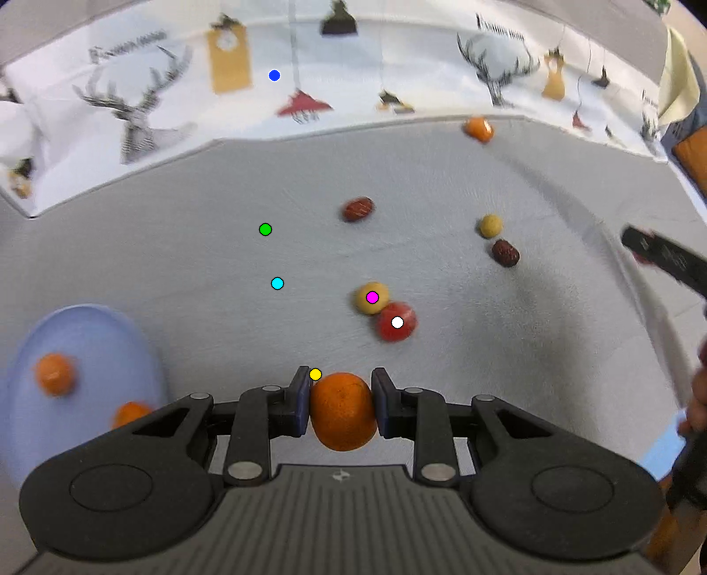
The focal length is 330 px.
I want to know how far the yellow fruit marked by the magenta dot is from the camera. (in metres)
Looking through the camera, the yellow fruit marked by the magenta dot is about 0.268 metres away.

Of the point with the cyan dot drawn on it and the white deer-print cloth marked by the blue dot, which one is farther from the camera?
Between the white deer-print cloth marked by the blue dot and the point with the cyan dot drawn on it, the one lying at greater depth is the white deer-print cloth marked by the blue dot.

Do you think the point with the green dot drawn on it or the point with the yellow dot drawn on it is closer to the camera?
Of the two, the point with the green dot drawn on it and the point with the yellow dot drawn on it, the one nearest the camera is the point with the yellow dot drawn on it.

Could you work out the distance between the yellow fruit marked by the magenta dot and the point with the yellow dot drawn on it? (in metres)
The straight-line distance between the yellow fruit marked by the magenta dot and the point with the yellow dot drawn on it is 0.077 metres.

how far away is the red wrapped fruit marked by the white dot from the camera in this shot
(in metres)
The red wrapped fruit marked by the white dot sits 0.252 metres from the camera.

